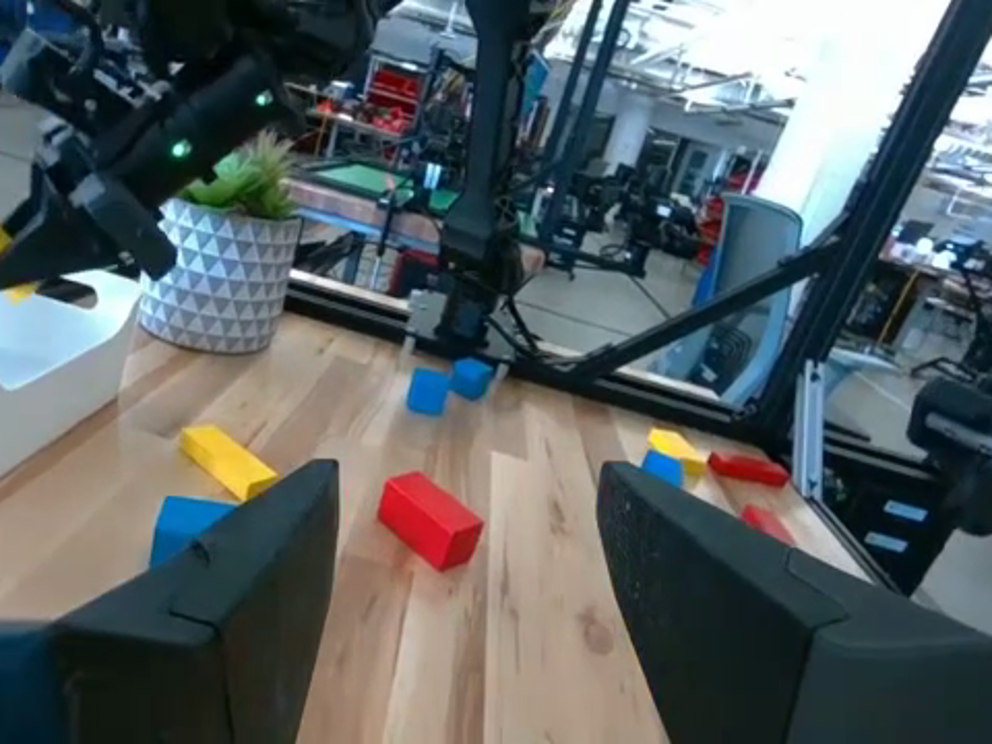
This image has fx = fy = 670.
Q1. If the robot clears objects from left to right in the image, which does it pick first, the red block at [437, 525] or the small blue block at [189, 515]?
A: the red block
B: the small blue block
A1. B

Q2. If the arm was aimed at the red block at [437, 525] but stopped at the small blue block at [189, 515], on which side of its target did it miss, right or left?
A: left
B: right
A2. A

